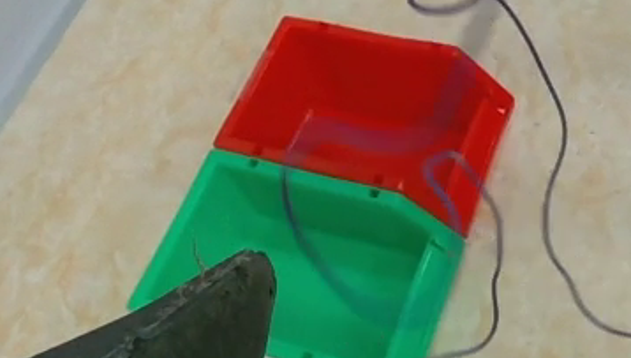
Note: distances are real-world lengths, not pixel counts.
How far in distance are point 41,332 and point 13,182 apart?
14.1 centimetres

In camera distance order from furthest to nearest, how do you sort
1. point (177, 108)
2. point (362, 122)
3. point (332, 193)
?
1. point (177, 108)
2. point (362, 122)
3. point (332, 193)

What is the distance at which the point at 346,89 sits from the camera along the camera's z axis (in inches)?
24.28

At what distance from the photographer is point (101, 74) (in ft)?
2.371

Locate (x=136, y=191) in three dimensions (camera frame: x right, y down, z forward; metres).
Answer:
(-0.137, 0.010, 0.650)

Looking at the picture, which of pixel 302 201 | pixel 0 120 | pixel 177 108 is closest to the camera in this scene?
pixel 302 201

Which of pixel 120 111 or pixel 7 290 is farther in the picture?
pixel 120 111

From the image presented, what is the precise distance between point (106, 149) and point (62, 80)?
9.5cm

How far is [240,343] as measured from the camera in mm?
137

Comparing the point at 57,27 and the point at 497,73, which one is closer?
the point at 497,73

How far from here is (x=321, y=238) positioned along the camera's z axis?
0.581 meters

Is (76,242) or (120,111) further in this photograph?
(120,111)

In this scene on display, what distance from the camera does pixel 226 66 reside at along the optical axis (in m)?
0.690

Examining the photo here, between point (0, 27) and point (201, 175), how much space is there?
30.7 cm

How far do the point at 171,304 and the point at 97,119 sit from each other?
60.1cm

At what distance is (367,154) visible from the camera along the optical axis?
1.995 ft

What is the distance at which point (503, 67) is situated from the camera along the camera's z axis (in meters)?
0.611

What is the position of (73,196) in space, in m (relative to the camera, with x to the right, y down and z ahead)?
(-0.187, 0.014, 0.665)

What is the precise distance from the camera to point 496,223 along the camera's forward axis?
1.797 ft

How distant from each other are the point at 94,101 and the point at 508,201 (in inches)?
14.62

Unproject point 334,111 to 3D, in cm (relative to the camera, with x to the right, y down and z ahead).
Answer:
(1.7, -5.5, 63.7)

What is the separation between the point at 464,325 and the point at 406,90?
186 mm

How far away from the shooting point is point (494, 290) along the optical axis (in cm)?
52.5
